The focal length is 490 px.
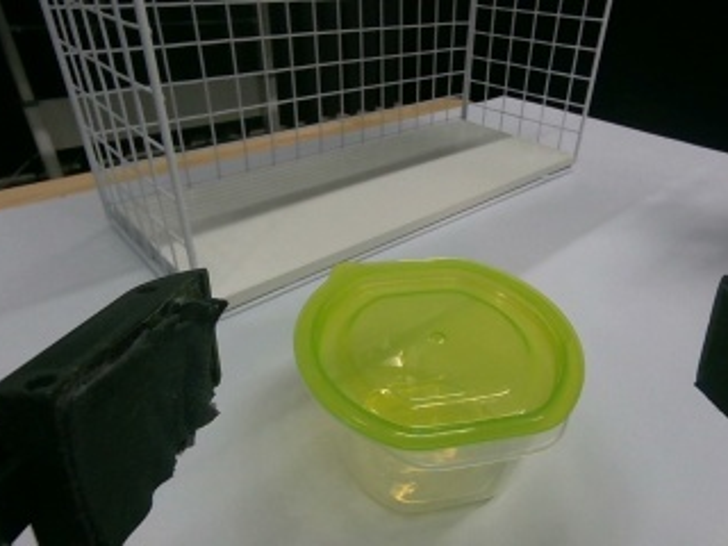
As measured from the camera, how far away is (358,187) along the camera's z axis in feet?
1.34

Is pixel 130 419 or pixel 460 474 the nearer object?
pixel 130 419

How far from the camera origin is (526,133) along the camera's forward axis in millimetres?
573

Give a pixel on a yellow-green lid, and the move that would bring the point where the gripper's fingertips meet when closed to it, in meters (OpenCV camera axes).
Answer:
[440,369], offset (0.005, 0.027, 0.058)

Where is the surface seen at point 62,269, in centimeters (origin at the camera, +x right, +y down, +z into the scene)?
(-18.8, -0.2, 32.7)

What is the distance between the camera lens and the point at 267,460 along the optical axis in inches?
8.19

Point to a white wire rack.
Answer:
(317, 126)

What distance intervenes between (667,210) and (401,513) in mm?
373

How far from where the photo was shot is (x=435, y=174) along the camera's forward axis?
43.7cm

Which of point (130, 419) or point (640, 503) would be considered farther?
point (640, 503)

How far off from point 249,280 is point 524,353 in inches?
6.85

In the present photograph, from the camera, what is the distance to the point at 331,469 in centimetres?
20.3

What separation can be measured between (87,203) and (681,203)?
50.6cm

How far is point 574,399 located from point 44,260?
33.0cm

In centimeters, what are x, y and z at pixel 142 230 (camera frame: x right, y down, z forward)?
(-14.6, -2.8, 34.0)

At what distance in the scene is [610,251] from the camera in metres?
0.35

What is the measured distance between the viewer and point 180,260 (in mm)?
311

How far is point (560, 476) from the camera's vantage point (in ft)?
0.65

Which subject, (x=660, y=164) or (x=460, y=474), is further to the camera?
(x=660, y=164)
